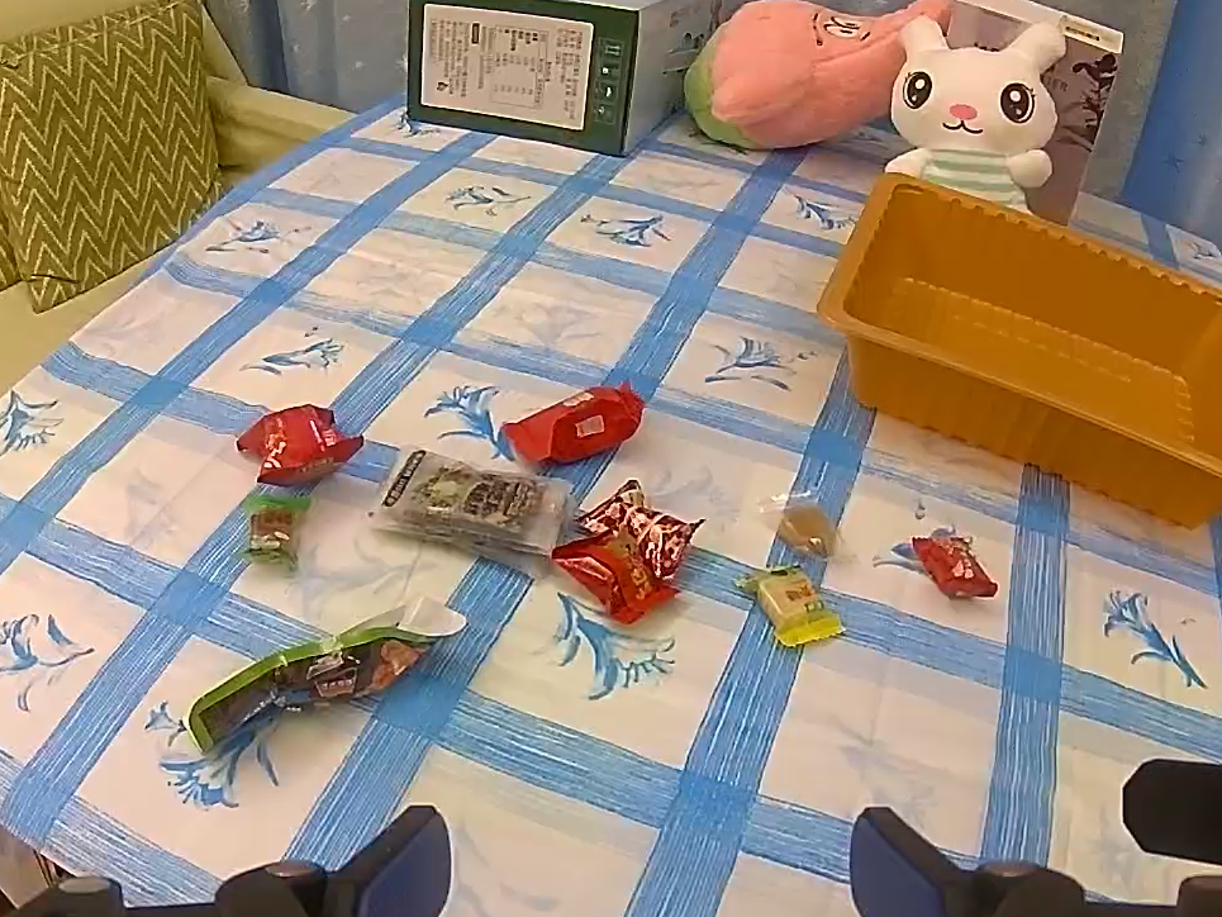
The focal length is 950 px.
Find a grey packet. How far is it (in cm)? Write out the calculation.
Pixel: (470, 498)
Edges: (387, 484), (564, 528)
Size in the image = sqrt((564 - 387)^2 + (528 - 484)^2) = 182 px
True size: about 8.2 cm
Depth = focal length * true size / size in the image = 950 * 8.2 / 182 = 42.8 cm
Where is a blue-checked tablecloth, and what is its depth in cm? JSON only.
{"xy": [676, 783], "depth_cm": 34.6}
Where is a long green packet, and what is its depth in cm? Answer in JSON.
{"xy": [309, 675], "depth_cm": 33.2}
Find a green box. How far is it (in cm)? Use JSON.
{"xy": [562, 52], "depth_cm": 65.5}
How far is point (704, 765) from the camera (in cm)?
35.3
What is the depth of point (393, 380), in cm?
48.9
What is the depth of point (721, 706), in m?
0.372
